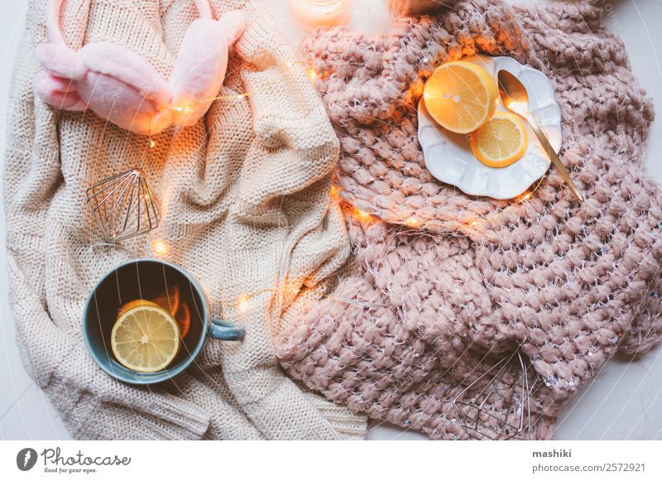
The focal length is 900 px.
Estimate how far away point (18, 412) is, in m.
0.802
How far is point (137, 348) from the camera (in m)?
0.755
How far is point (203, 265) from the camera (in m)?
0.800
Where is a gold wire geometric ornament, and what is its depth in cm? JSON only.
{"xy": [491, 396], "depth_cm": 80.5}
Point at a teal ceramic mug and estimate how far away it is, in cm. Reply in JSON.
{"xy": [149, 289], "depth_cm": 77.2}
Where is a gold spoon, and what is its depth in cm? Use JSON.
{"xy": [521, 108], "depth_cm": 79.1}
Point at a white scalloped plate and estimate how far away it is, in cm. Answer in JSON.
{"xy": [461, 156], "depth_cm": 79.6}
